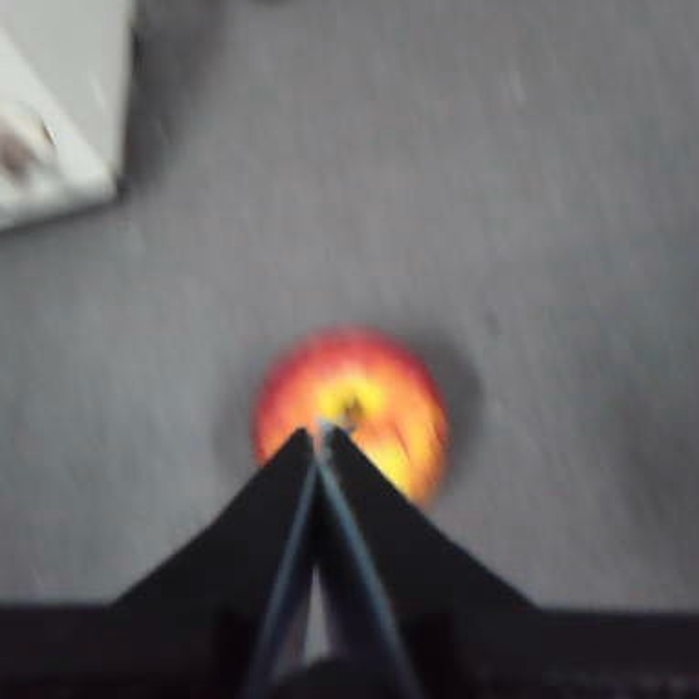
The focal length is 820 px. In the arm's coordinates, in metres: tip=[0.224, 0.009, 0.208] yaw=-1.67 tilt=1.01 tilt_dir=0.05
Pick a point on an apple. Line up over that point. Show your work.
Apple: pixel (350, 377)
Where the gripper would land: (452, 686)
Gap right in the image ≈ -0.021 m
Gap up in the image ≈ 0.088 m
Image right, in the arm's axes = (cos(yaw), sin(yaw)) = (cos(-1.67), sin(-1.67)) = (-0.099, -0.995)
Image up, in the arm's axes = (-sin(yaw), cos(yaw)) = (0.995, -0.099)
Move = gap right × image right + gap up × image up = -0.021 × (-0.099, -0.995) + 0.088 × (0.995, -0.099) = (0.090, 0.012) m
Target = tip + move = (0.224, 0.009) + (0.090, 0.012) = (0.314, 0.021) m
Distance to move = √(0.090² + 0.012²) = 0.091 m
Lined up before the move (within 0.02 m)? 0.091 ≥ 0.02, so no
